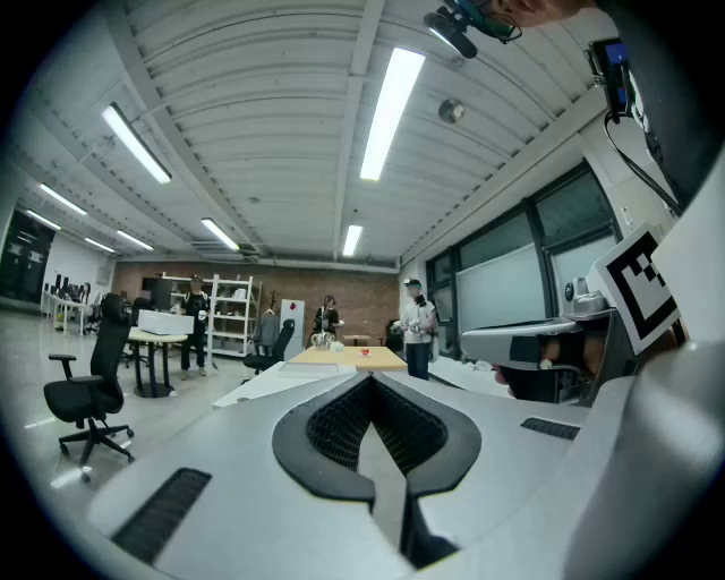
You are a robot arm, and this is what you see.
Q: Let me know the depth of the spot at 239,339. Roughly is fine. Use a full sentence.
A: The distance between the lens and the spot at 239,339 is 3.7 metres.
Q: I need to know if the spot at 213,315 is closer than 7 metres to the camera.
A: yes
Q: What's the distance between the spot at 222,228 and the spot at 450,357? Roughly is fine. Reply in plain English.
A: Straight-line distance, the spot at 222,228 to the spot at 450,357: 5.4 metres.
